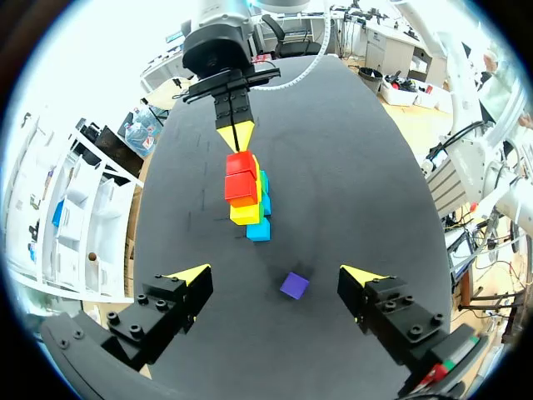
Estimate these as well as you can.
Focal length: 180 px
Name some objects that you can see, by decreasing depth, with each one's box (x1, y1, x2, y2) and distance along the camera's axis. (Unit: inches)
1. plastic water bottle: [133, 107, 161, 138]; 56.2 in
2. plastic water bottle: [124, 122, 155, 157]; 55.5 in
3. white storage box: [380, 79, 417, 106]; 47.9 in
4. black trash bin: [358, 68, 383, 94]; 46.1 in
5. blue cube: [260, 170, 269, 194]; 11.5 in
6. blue cube: [262, 193, 271, 216]; 10.9 in
7. blue cube: [247, 217, 271, 242]; 10.1 in
8. purple cube: [280, 272, 309, 299]; 8.6 in
9. yellow cube: [230, 203, 264, 225]; 8.1 in

